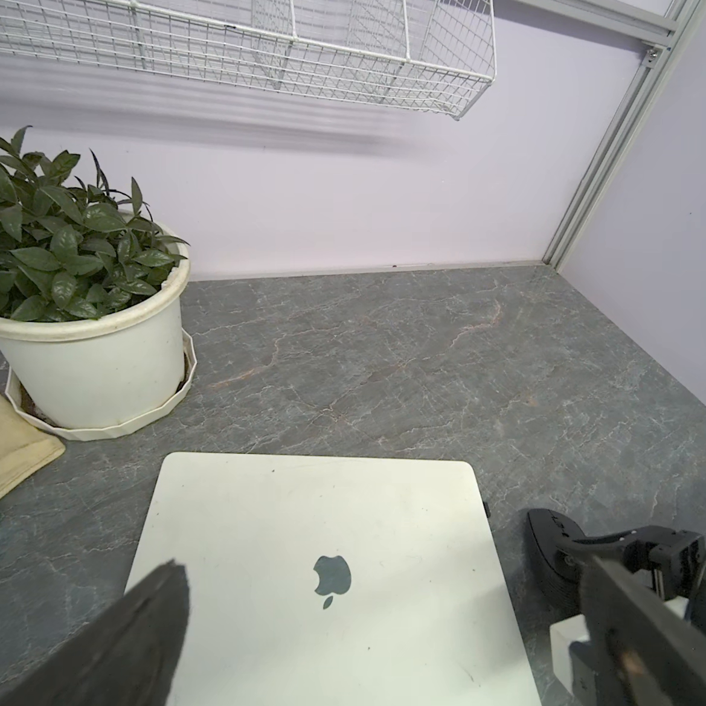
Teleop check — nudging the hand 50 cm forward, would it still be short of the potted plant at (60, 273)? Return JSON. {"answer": false}
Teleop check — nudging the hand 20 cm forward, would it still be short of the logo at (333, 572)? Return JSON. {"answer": false}
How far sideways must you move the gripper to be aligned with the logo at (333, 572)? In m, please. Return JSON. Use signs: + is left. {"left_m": 0.036}
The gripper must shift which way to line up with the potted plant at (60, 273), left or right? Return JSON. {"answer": "left"}
